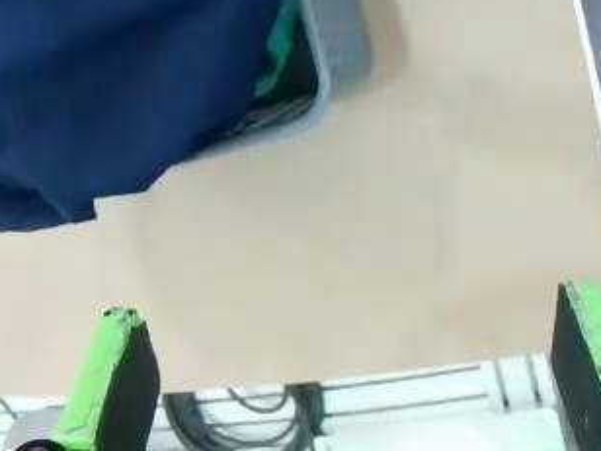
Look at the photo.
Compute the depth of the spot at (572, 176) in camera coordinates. 40.7 centimeters
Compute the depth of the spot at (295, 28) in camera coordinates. 38.5 centimeters
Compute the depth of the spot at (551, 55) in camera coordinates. 39.0 centimeters
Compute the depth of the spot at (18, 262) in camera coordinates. 58.0 centimeters
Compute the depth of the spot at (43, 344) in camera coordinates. 59.9 centimeters
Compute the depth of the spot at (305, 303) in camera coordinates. 49.6 centimeters
